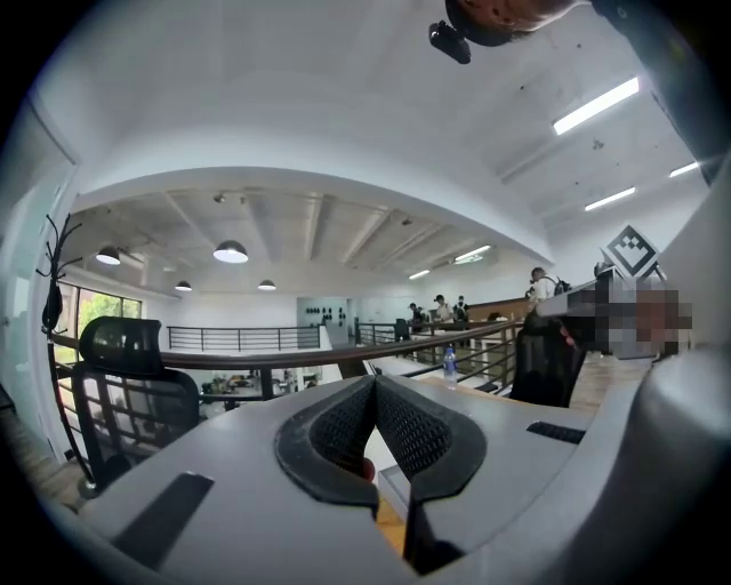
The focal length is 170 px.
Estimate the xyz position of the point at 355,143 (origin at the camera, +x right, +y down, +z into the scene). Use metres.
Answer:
(-0.107, -1.282, 1.227)

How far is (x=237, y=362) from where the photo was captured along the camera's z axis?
73.4 cm

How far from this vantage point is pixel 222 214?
305.2cm

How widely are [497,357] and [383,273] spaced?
16.795 ft

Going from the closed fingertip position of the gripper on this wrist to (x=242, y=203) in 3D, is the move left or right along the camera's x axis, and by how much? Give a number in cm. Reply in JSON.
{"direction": "left", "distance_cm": 225.3}

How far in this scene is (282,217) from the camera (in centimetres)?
385.4

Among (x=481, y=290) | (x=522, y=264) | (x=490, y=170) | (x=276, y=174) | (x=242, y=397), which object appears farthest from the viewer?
(x=481, y=290)

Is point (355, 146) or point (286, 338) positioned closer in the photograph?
point (355, 146)

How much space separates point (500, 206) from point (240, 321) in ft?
24.49

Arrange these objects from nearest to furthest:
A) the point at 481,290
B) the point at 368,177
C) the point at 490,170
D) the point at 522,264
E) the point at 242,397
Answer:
the point at 242,397 < the point at 368,177 < the point at 490,170 < the point at 522,264 < the point at 481,290

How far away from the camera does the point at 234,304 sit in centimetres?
506.1

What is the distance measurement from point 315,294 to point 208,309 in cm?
386.5

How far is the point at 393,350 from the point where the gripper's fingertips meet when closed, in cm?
103.9

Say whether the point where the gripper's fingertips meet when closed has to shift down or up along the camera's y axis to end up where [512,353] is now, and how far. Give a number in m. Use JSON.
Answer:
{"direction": "down", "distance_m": 0.715}

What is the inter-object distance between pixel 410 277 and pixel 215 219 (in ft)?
20.38

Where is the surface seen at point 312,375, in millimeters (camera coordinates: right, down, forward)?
(-1989, 3033, 5643)

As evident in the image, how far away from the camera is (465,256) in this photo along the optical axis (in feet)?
15.57

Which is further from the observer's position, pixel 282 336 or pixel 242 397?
pixel 282 336

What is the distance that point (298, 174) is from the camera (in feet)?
3.29

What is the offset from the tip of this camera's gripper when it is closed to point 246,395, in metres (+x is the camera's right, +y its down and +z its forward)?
(-0.657, 0.509, 0.611)

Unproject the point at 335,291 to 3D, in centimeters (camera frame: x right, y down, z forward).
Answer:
(-121.0, 4.6, 627.8)

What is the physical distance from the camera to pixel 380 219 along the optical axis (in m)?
3.88

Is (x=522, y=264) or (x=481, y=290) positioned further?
(x=481, y=290)

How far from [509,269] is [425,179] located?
468.8 cm

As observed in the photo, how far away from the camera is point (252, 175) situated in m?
0.93

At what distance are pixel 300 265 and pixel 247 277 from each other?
1941 millimetres

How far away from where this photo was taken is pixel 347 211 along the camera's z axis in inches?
153.85
